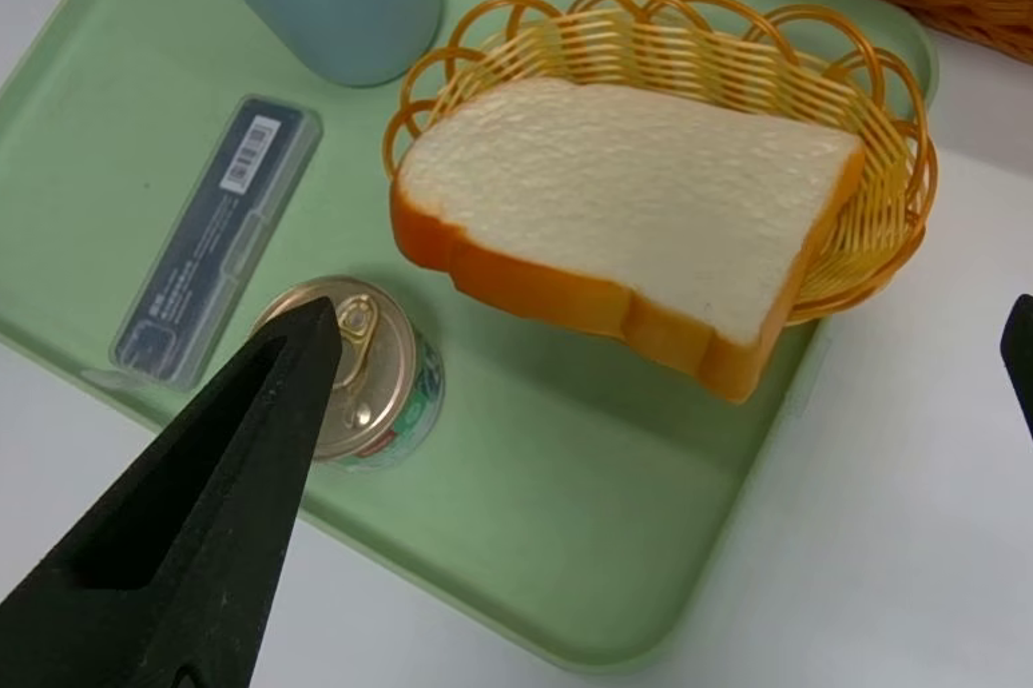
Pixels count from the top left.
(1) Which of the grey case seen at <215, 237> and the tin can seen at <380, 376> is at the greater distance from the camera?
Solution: The farther one is the grey case.
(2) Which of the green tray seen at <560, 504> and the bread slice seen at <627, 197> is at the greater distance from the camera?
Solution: The farther one is the green tray.
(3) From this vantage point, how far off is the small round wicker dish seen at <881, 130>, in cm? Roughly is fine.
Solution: Roughly 28cm.
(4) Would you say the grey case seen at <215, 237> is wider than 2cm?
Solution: yes
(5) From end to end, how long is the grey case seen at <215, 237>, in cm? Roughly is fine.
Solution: About 13cm, I think.
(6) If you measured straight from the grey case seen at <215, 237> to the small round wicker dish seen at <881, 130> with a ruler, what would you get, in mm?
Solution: Roughly 254mm in a straight line.
